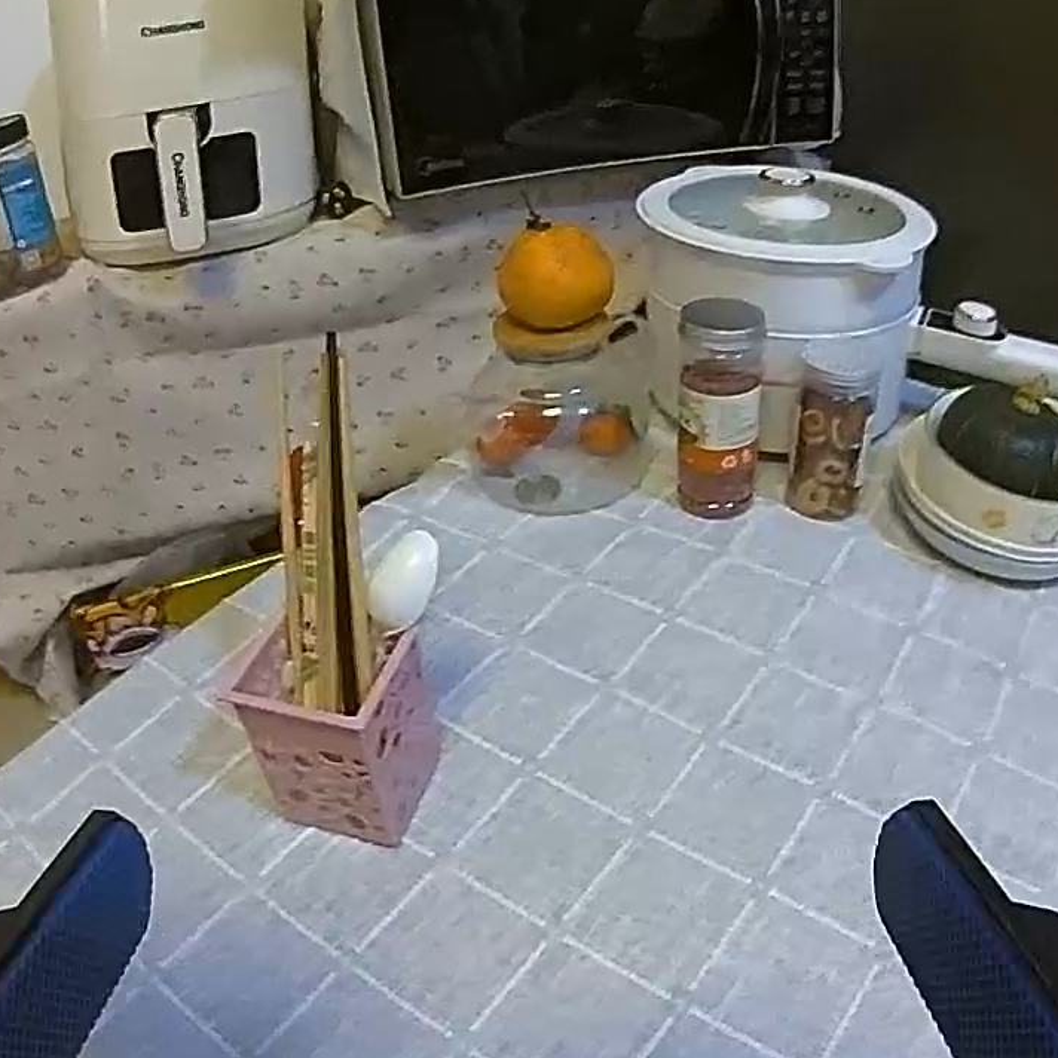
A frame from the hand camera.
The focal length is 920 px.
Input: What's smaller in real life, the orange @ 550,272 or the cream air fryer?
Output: the orange
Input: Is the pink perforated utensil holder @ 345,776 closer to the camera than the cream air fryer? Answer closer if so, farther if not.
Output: closer
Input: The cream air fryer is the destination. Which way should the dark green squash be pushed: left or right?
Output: left
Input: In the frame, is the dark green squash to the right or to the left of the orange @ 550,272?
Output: right
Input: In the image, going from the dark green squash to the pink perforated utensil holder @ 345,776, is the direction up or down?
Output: down
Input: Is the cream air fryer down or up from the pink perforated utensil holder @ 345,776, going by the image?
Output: up
